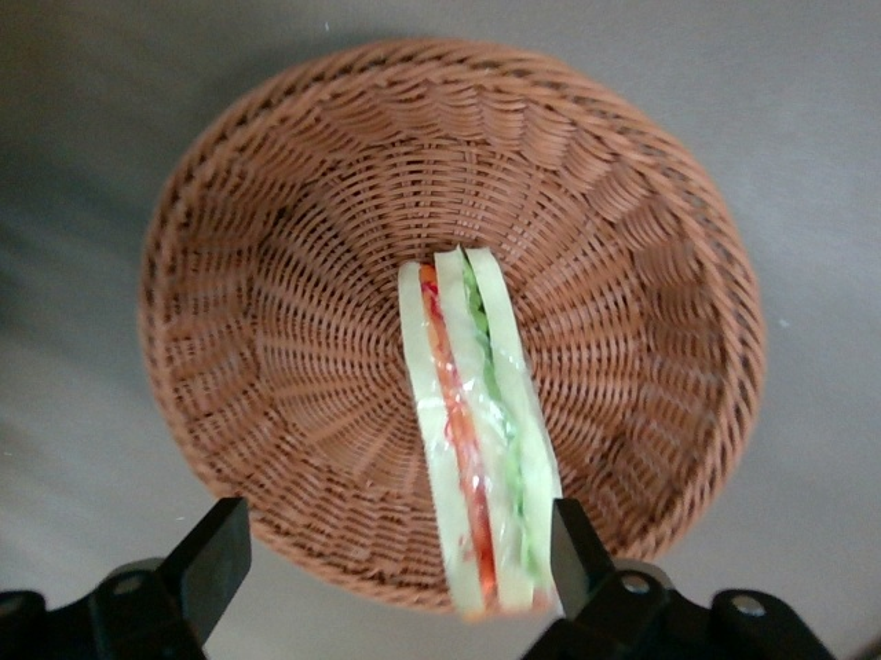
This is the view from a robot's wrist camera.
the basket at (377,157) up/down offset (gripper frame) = 12.2 centimeters up
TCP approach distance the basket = 11.5 centimeters
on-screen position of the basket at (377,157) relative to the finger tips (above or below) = Above
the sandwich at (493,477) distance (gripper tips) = 5.6 centimeters
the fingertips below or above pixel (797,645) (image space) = Above
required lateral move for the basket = Left
